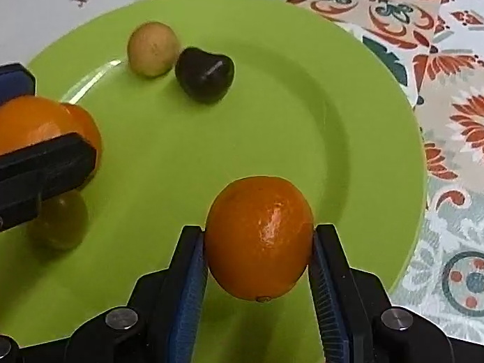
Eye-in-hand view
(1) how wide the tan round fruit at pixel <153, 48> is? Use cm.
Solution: About 2.9 centimetres
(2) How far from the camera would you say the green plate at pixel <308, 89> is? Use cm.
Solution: About 21.4 centimetres
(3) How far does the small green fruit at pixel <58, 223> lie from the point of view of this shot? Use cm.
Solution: About 15.7 centimetres
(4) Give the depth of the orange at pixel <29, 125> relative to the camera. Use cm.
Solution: About 12.7 centimetres
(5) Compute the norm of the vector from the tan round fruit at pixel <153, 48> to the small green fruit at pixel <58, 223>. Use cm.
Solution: About 10.2 centimetres
